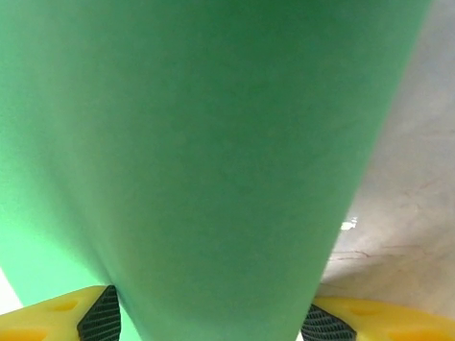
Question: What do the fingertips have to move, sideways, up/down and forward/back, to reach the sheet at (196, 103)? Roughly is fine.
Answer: Left: 0 centimeters, up: 6 centimeters, back: 2 centimeters

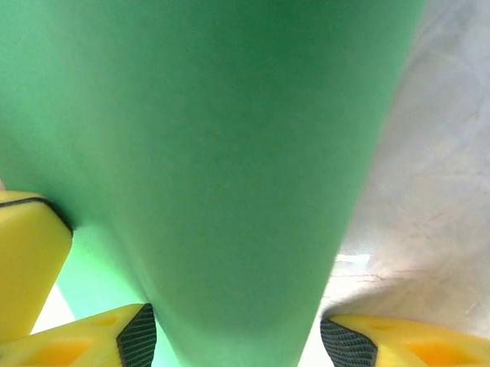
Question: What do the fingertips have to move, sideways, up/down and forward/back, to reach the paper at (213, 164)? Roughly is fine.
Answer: Left: 1 centimeter, up: 5 centimeters, back: 1 centimeter

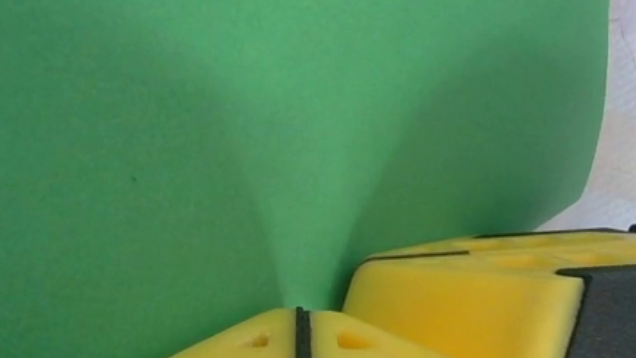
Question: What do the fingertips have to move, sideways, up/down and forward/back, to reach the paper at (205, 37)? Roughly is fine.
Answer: Left: 1 centimeter, up: 5 centimeters, forward: 1 centimeter

